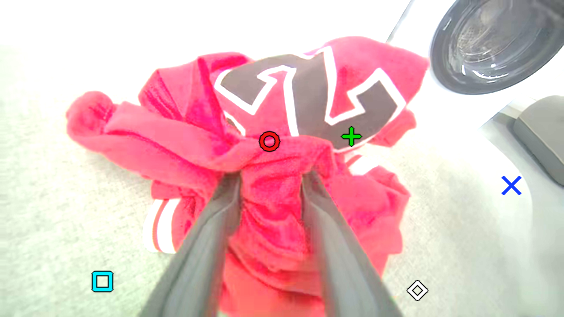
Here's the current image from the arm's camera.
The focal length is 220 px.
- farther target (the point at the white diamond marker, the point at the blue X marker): point at the blue X marker
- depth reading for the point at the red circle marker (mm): 84
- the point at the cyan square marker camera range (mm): 98
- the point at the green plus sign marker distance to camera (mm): 96
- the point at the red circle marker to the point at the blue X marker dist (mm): 395
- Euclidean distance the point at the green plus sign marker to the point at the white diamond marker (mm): 137
